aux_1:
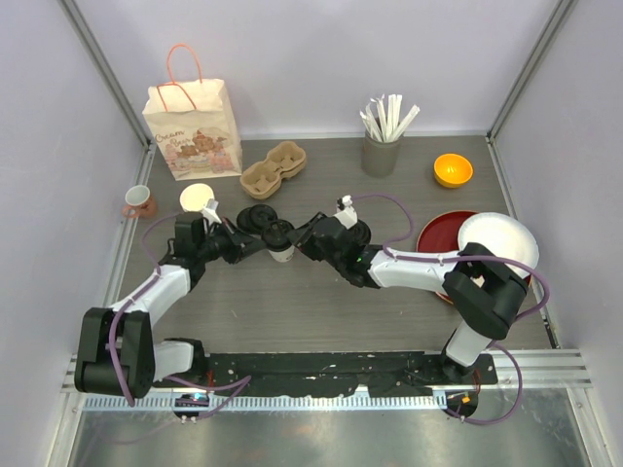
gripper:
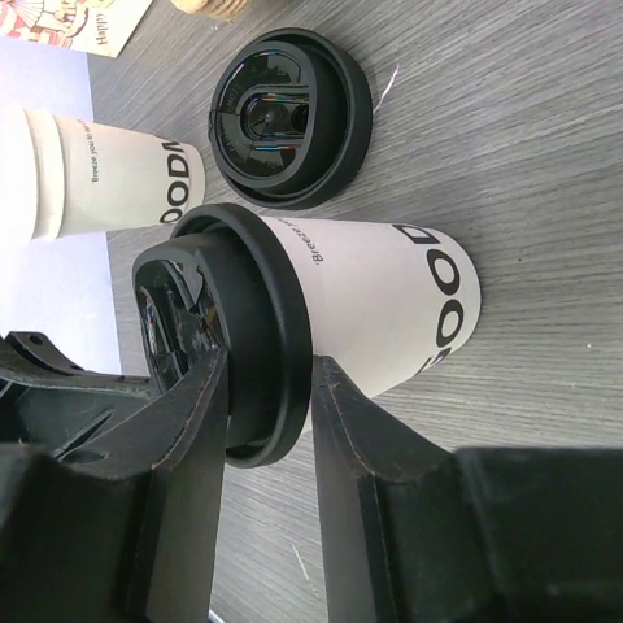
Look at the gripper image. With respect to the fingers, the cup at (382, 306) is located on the right.
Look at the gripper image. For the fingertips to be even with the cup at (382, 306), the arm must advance 3 centimeters.
